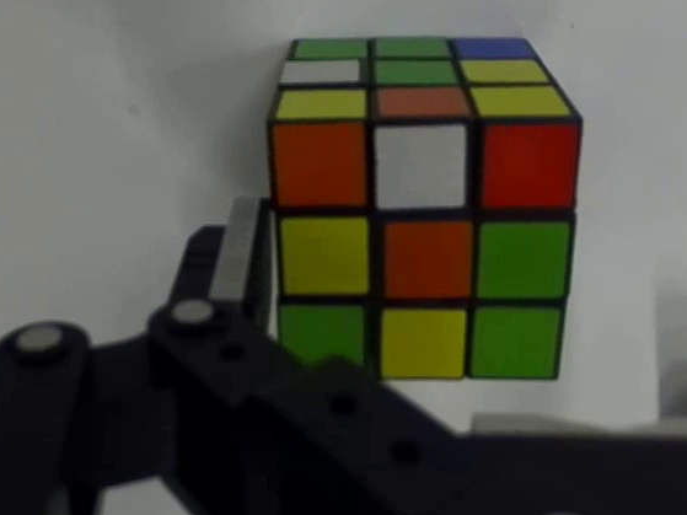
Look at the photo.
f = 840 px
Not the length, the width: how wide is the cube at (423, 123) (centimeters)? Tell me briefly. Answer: 5.2 centimeters
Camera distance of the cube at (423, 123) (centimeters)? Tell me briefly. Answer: Around 14.1 centimeters.
